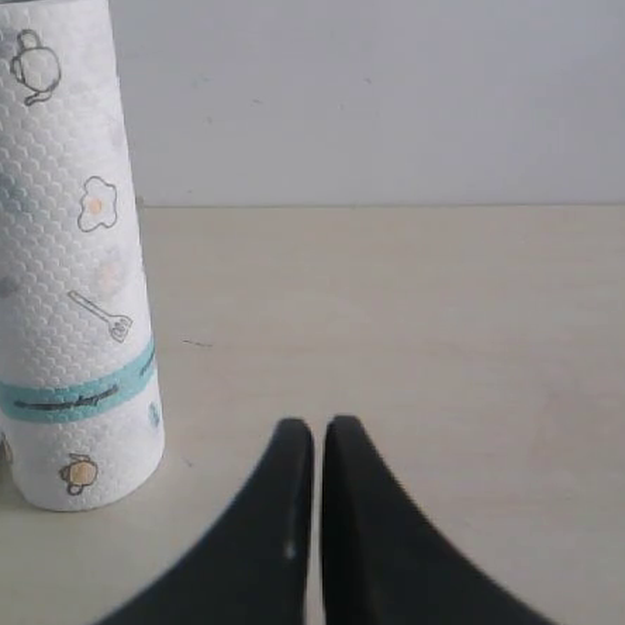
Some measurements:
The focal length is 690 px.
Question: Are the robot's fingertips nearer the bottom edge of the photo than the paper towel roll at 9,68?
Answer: Yes.

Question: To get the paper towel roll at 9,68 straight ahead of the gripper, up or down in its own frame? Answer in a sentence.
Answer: In gripper coordinates, the vertical direction toward the paper towel roll at 9,68 is up.

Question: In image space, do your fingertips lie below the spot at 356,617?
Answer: No.

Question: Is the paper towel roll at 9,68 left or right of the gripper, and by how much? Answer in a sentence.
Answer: Taken left-right from the claw, the paper towel roll at 9,68 is located 11.5 centimeters left.

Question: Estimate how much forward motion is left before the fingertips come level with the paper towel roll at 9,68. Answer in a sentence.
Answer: In the pointing direction, the distance still to close between the jaws and the paper towel roll at 9,68 is 17.1 centimeters.

